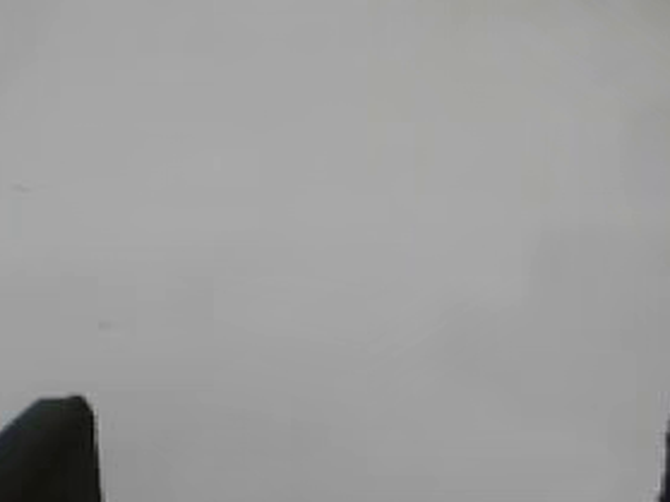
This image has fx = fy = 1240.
- camera-to-point (651, 481) distance: 36.7 centimeters
- less depth (point (226, 452) vs point (639, 169)): point (226, 452)
- measured depth of point (363, 130): 44.2 centimeters
- point (572, 42) depth estimate: 46.4 centimeters
- closer one (point (375, 193), point (274, 479)): point (274, 479)
- measured distance point (363, 130) to point (226, 452): 13.0 centimeters
